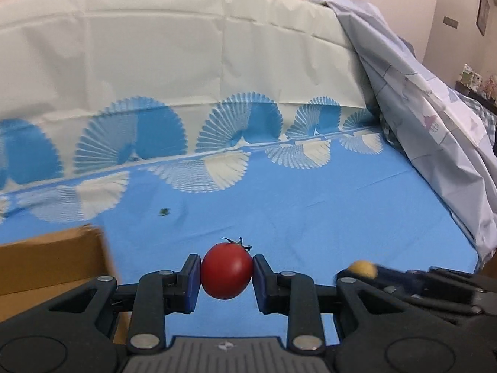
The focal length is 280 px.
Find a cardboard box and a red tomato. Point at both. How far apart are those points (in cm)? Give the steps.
Cardboard box: pixel (34, 277), depth ≈ 31.8 cm
Red tomato: pixel (226, 268), depth ≈ 14.1 cm
Gap across the image ≈ 29.5 cm
Depth gap = 31.8 − 14.1 = 17.7 cm
Distance = √(gap across the image² + depth gap²) = √(29.5² + 17.7²) = 34.4 cm
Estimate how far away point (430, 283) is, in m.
0.170
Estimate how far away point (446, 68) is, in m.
1.518
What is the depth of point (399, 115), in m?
0.868
